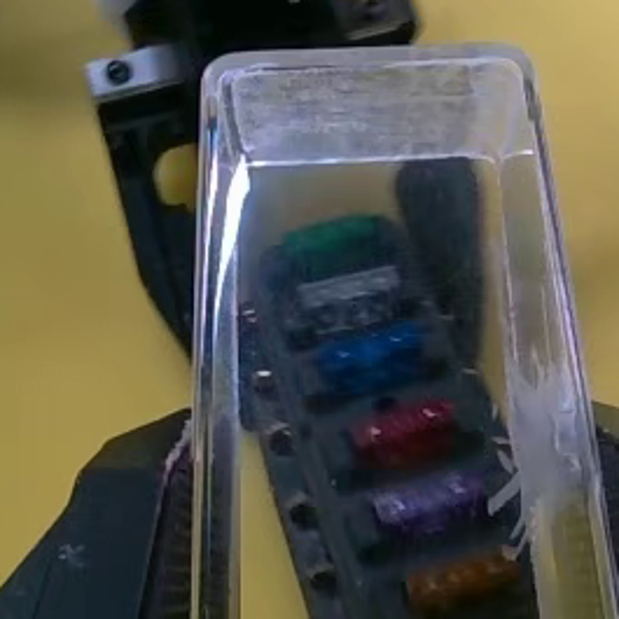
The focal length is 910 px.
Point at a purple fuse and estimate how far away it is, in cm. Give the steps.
Pixel: (428, 508)
Edges: (376, 522), (486, 490)
Size in pixels = sqrt((486 - 376)**2 + (522 - 490)**2) = 115 px
Actual size ~ 2.0 cm
Depth = focal length * actual size / size in pixels = 910 * 2.0 / 115 = 15.8 cm
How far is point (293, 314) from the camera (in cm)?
17.1
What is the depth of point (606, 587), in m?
0.081
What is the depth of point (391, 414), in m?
0.161
